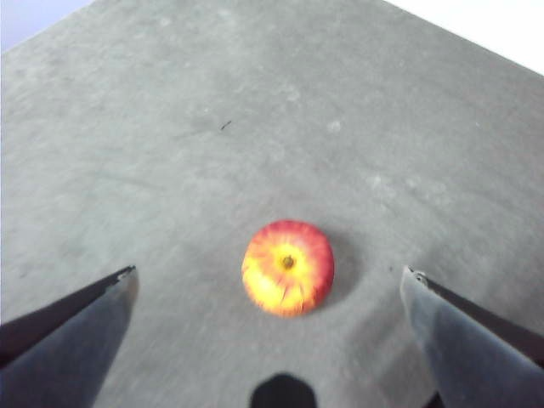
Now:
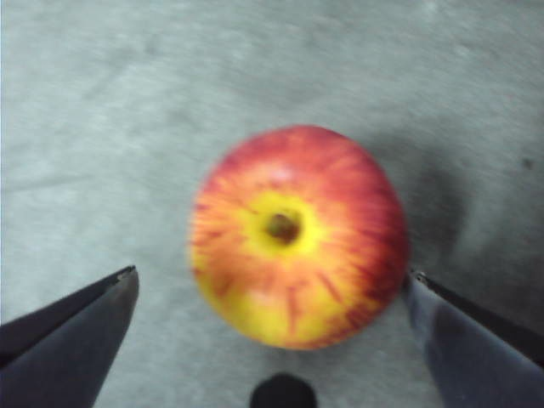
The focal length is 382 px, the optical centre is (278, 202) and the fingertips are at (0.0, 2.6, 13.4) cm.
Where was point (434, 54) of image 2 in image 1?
[371, 203]
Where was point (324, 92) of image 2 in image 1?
[315, 198]
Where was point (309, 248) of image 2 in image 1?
[297, 273]
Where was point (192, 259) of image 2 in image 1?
[247, 262]
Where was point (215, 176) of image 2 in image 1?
[267, 231]
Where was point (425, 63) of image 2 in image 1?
[365, 205]
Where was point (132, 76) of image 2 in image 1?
[207, 139]
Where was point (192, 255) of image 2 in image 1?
[248, 261]
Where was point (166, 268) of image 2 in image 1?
[201, 258]
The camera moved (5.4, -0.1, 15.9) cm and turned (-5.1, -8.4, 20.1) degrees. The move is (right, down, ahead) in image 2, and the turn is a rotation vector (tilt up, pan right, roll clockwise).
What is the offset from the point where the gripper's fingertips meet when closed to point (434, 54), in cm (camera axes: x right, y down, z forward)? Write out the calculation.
Match in image 1: (371, 203)
Lens distortion: small
Without the rotation = (371, 203) rotated by (5.1, 8.4, -20.1) degrees = (421, 125)
Parallax in y = 125 - 54 = 71 px
Pixels from centre = 125 - 202 = -77 px
Depth = (focal length * move down - pixels from centre * move ahead) / parallax = (382 * (-0.1) - (-77) * 15.9) / 71 = (-38.2 - (-1224.3)) / 71 = 1186.1 / 71 = 16.7 cm
Right of the camera = (x - centre x) * depth / focal length = (434 - 278) * 16.7 / 382 = 6.8 cm
Down from the camera = (y - centre y) * depth / focal length = (54 - 202) * 16.7 / 382 = -6.5 cm
From the fingertips = (right, down, depth) - fingertips = (6.8, -6.5, 16.7) - (0.0, 2.6, 13.4) = (6.8, -9.1, 3.3) cm
Is that point where the fingertips would close? no
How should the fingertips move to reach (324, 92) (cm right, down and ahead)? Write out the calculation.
Match in image 1: (315, 198)
Lens distortion: small
Without the rotation = (315, 198) rotated by (5.1, 8.4, -20.1) degrees = (362, 141)
Parallax in y = 141 - 92 = 49 px
Pixels from centre = 141 - 202 = -61 px
Depth = (focal length * move down - pixels from centre * move ahead) / parallax = (382 * (-0.1) - (-61) * 15.9) / 49 = (-38.2 - (-969.9)) / 49 = 931.7 / 49 = 19.0 cm
Right of the camera = (x - centre x) * depth / focal length = (324 - 278) * 19.0 / 382 = 2.3 cm
Down from the camera = (y - centre y) * depth / focal length = (92 - 202) * 19.0 / 382 = -5.5 cm
From the fingertips = (right, down, depth) - fingertips = (2.3, -5.5, 19.0) - (0.0, 2.6, 13.4) = (2.3, -8.1, 5.6) cm
Is that point where the fingertips would close? no
